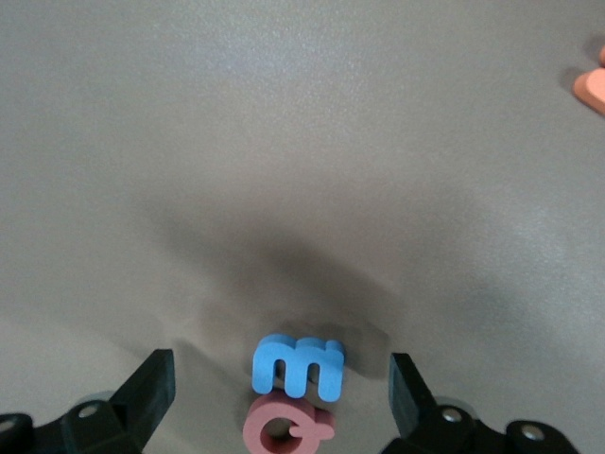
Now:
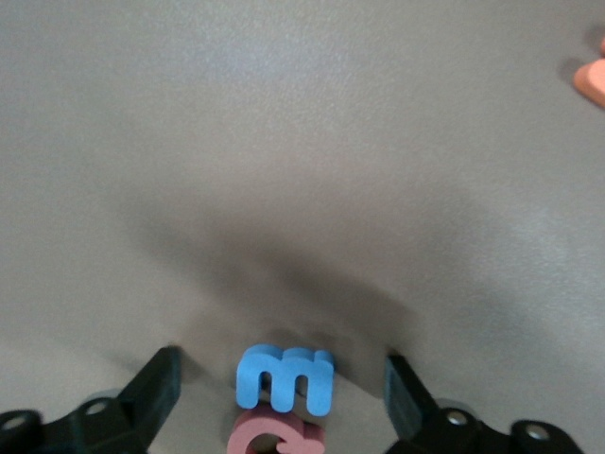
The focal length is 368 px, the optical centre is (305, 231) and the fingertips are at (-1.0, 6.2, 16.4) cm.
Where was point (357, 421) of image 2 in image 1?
[365, 407]
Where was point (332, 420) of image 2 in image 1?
[341, 406]
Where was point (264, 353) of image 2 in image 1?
[278, 342]
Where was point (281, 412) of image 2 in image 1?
[294, 398]
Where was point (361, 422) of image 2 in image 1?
[369, 408]
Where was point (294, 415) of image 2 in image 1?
[306, 401]
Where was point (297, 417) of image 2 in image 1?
[309, 403]
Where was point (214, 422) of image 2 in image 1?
[230, 406]
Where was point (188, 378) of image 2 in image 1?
[206, 365]
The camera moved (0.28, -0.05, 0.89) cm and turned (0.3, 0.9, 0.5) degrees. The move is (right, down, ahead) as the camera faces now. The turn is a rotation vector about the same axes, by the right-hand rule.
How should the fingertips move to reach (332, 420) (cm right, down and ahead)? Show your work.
In image 1: (341, 406)
Lens distortion: small
Without the rotation = (341, 406) rotated by (-0.3, -0.9, -0.5) degrees = (337, 408)
Parallax in y = 408 - 420 = -12 px
Pixels from centre = 408 - 231 = 177 px
Depth = (focal length * move down - pixels from centre * move ahead) / parallax = (368 * (-0.05) - 177 * 0.89) / (-12) = (-18.4 - 157.53) / (-12) = -175.93 / (-12) = 14.7 cm
Right of the camera = (x - centre x) * depth / focal length = (332 - 305) * 14.7 / 368 = 1.1 cm
Down from the camera = (y - centre y) * depth / focal length = (420 - 231) * 14.7 / 368 = 7.5 cm
From the fingertips = (right, down, depth) - fingertips = (1.1, 7.5, 14.7) - (-1.0, 6.2, 16.4) = (2.1, 1.3, -1.7) cm
Between the fingers? maybe
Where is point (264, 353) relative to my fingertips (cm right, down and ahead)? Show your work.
In image 1: (278, 342)
Lens distortion: small
Without the rotation = (278, 342) rotated by (-0.3, -0.9, -0.5) degrees = (273, 345)
Parallax in x = 273 - 264 = 9 px, too small to triangulate
Depth ≈ 13.7 cm
Right of the camera = (x - centre x) * depth / focal length = (264 - 305) * 13.7 / 368 = -1.5 cm
Down from the camera = (y - centre y) * depth / focal length = (353 - 231) * 13.7 / 368 = 4.5 cm
From the fingertips = (right, down, depth) - fingertips = (-1.5, 4.5, 13.7) - (-1.0, 6.2, 16.4) = (-0.5, -1.7, -2.7) cm
Between the fingers? no
